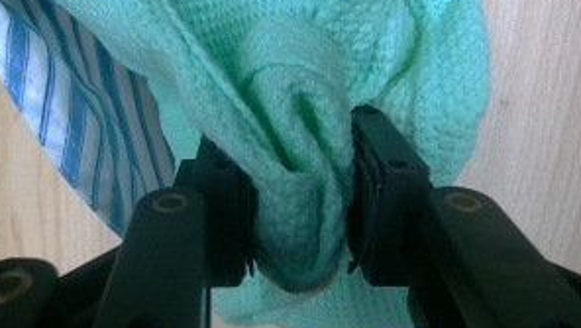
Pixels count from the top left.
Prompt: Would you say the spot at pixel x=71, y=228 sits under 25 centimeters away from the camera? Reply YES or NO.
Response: YES

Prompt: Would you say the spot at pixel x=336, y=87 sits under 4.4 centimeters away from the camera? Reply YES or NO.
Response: NO

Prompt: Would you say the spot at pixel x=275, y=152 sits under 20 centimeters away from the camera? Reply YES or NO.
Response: YES

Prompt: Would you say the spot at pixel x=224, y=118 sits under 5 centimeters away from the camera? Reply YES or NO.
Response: NO

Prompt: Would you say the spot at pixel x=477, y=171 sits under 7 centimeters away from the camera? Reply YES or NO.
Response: NO

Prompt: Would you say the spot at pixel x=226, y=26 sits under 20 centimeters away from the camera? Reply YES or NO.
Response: YES

